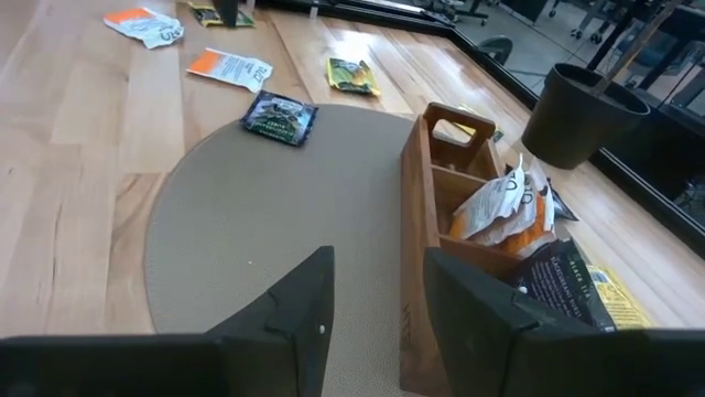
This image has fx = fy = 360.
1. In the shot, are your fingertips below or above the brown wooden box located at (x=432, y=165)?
In the shot, the fingertips are below the brown wooden box located at (x=432, y=165).
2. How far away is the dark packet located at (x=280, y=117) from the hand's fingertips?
Around 27.9 cm to the dark packet located at (x=280, y=117).
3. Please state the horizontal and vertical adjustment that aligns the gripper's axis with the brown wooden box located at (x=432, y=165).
In the tool frame, pointing the fingers straight at the brown wooden box located at (x=432, y=165) calls for a shift of 5.5 cm right and 2.0 cm down.
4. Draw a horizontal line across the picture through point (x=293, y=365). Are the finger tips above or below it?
The finger tips appear above point (x=293, y=365) in the picture.
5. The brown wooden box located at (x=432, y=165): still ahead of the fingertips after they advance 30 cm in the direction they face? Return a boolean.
false
